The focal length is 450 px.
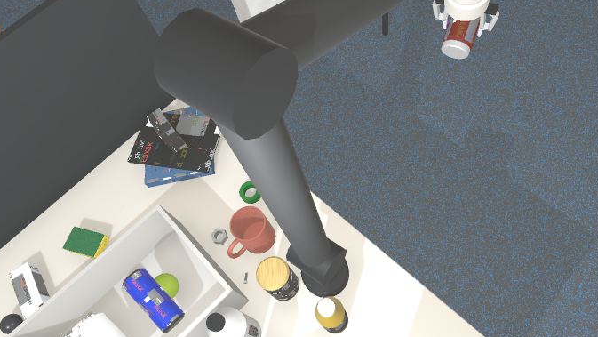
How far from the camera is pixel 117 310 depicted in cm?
101.3

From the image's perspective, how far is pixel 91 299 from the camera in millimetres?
1010

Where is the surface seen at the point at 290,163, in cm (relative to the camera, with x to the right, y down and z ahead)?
(-0.9, -0.6, 46.7)

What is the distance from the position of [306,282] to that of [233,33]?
27.38 inches

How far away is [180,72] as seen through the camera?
33.3cm

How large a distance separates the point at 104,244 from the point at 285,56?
909 millimetres

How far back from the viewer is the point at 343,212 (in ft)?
5.69

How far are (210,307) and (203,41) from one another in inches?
25.58

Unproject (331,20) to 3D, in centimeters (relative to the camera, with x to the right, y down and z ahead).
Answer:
(2.9, -13.1, 39.2)

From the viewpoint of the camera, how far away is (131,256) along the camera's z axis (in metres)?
1.01

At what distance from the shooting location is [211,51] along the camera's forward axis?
320 millimetres

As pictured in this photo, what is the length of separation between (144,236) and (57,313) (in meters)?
0.23

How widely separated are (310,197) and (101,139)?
0.78 m

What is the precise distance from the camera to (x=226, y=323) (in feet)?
2.60

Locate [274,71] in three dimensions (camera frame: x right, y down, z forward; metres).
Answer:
(-0.018, -0.072, 0.333)

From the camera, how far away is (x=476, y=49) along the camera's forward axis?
6.435ft

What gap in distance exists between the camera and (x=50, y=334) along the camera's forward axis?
987mm

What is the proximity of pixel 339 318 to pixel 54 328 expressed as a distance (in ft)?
2.04
